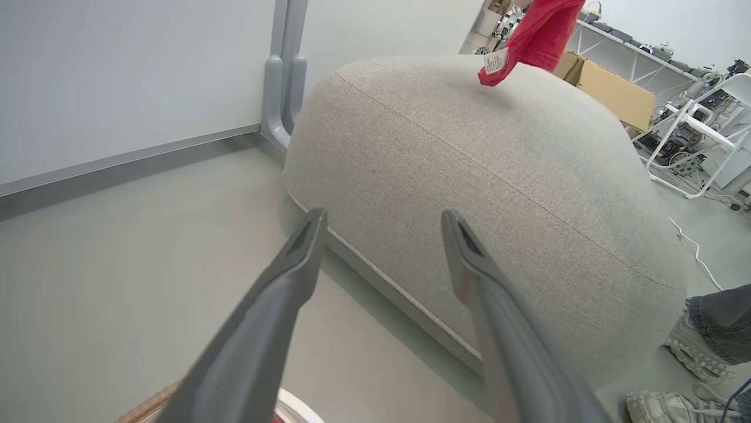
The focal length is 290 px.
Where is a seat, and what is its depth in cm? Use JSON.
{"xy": [499, 177], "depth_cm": 32.4}
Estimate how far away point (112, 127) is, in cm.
44.1
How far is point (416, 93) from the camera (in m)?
0.382
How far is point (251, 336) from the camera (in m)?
0.062
